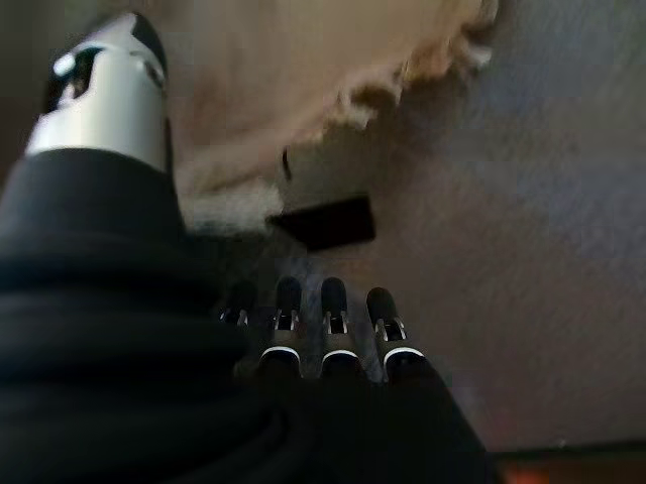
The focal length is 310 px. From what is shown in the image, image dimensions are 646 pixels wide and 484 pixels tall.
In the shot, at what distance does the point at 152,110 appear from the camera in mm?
65

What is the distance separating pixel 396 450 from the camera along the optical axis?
67mm

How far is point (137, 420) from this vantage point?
0.143ft

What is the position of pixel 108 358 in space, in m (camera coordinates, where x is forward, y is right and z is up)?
(0.042, -0.025, -0.018)

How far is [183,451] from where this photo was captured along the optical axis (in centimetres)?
4.6

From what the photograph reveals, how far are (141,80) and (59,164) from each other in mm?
28

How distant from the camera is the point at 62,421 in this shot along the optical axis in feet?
0.127

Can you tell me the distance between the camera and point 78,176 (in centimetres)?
4.7

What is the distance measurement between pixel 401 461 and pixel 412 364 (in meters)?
0.046

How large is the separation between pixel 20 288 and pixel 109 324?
0.038ft

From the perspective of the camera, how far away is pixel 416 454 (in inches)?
2.66

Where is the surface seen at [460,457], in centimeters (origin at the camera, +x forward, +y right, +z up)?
(6.8, 3.5, -5.0)

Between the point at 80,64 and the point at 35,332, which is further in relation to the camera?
the point at 80,64

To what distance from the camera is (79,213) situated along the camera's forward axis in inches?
1.75

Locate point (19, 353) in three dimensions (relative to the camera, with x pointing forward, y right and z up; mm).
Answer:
(38, -33, -16)

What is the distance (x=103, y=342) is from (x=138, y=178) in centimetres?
2.5

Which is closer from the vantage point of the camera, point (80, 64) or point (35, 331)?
point (35, 331)

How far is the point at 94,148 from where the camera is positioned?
0.165ft

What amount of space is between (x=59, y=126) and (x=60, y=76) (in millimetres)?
14
